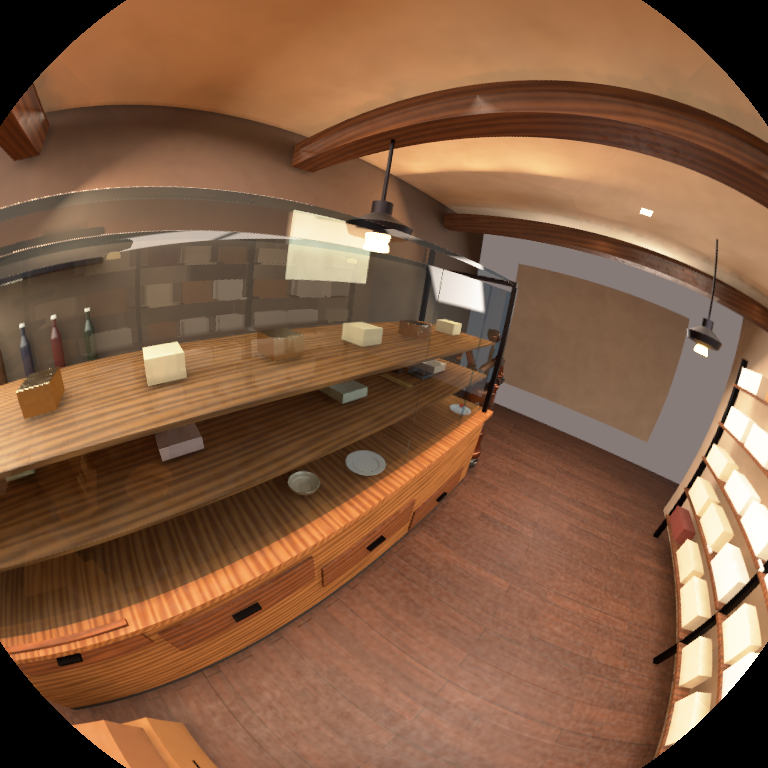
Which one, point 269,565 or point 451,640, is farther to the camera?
point 451,640

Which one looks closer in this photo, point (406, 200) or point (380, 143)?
point (380, 143)

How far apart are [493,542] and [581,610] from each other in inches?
45.31

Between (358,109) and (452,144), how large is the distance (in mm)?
651

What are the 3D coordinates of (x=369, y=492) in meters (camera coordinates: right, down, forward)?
(-0.083, 0.619, 1.509)

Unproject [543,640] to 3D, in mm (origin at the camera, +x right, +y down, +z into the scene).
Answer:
(1214, 1952, 1220)

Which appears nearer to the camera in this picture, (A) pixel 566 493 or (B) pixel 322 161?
(B) pixel 322 161

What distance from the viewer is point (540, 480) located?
3185 millimetres

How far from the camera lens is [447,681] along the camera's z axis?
1.018 m

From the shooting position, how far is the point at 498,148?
46.86 inches

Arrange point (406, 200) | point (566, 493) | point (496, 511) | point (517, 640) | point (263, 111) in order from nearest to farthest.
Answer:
point (263, 111)
point (517, 640)
point (406, 200)
point (496, 511)
point (566, 493)

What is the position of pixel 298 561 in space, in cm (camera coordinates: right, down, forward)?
(-42.7, 88.7, 115.4)

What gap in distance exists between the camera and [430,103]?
0.726m

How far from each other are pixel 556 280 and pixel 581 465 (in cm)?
430.2

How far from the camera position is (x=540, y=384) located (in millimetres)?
6242

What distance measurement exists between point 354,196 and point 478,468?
332.3 centimetres

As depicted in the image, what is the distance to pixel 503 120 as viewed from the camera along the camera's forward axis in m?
0.631

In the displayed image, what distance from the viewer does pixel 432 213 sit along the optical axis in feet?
8.652

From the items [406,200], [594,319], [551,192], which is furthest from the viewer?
[594,319]

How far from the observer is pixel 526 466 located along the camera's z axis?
347.4cm

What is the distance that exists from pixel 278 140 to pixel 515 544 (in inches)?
150.98

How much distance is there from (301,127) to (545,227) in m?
2.311

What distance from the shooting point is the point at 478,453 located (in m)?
3.249
